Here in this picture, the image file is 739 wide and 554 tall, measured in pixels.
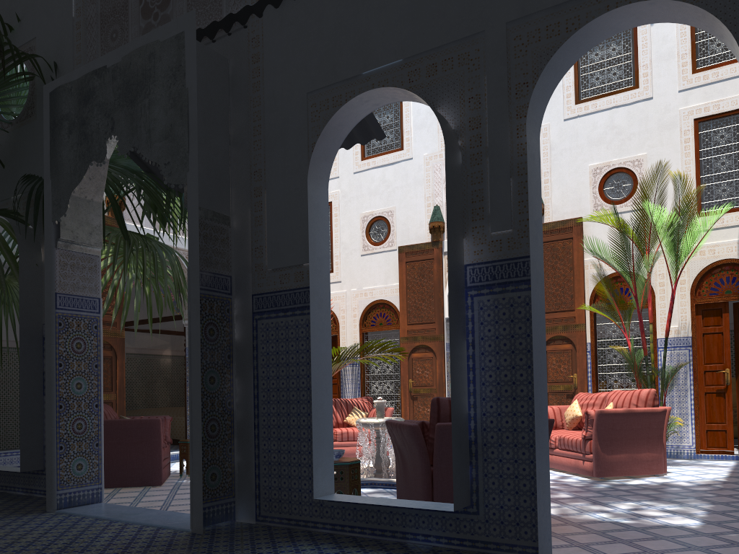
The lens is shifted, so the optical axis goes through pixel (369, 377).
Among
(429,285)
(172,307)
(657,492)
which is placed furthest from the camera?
(429,285)

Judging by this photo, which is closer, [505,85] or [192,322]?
[505,85]

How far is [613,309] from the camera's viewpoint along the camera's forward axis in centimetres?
593

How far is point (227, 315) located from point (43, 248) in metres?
1.77

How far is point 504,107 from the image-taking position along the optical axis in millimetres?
2372

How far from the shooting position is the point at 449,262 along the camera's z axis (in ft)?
7.72

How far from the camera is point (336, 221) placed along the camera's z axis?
8515 mm

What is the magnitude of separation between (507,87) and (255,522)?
2.18 metres

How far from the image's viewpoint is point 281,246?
2964 millimetres

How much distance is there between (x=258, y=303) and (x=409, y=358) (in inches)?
191

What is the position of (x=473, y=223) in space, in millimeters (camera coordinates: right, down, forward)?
(400, -591, 2443)

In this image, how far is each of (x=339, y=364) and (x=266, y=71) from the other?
439cm

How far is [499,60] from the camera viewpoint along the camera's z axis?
239cm

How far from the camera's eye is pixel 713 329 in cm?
609

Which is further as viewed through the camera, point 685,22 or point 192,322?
point 192,322

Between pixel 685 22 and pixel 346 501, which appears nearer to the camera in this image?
pixel 685 22

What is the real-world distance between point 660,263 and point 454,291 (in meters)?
4.80

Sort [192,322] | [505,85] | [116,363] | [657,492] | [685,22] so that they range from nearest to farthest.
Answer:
[685,22] < [505,85] < [192,322] < [657,492] < [116,363]

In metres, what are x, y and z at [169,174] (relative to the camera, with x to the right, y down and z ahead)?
(-0.94, -0.95, 2.98)

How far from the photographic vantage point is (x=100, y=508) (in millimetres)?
3491

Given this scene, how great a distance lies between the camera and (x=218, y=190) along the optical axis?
3088 mm

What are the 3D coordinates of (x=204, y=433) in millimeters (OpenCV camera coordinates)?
(-773, 268, 2963)

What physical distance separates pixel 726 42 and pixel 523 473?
154 centimetres
